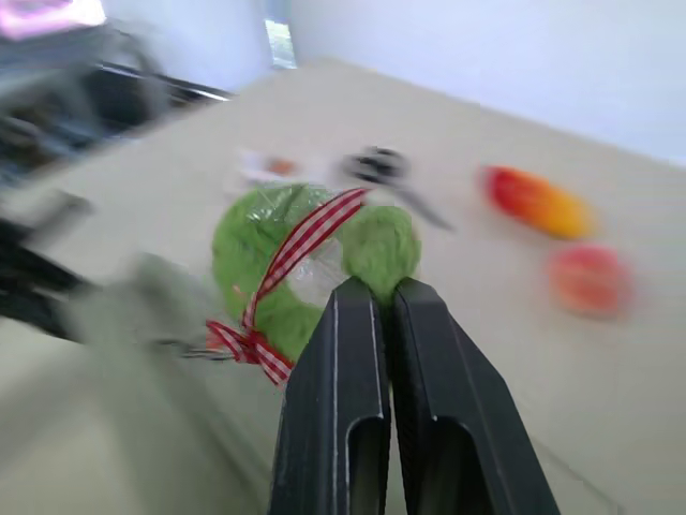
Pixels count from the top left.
<question>how much further back is the surface at (234,108) compared to the surface at (355,355)
Roughly is fine. Say it as you would aloud.</question>
<answer>seventy centimetres</answer>
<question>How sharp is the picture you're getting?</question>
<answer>The gripper is fairly sharp, but the background is quite blurry.</answer>
<question>Is the surface at (248,326) or the surface at (416,365) the nearer one?</question>
<answer>the surface at (416,365)</answer>
<question>is the surface at (287,208) more distant from the lens than the surface at (418,192)
(yes/no)</question>
<answer>no</answer>
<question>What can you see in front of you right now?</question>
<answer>My dark gripper is holding a fuzzy green ring-shaped item with a checked ribbon above a pale table, with scissors and red and yellow fruit-like objects blurred behind it.</answer>
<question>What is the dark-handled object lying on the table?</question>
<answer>A pair of scissors</answer>
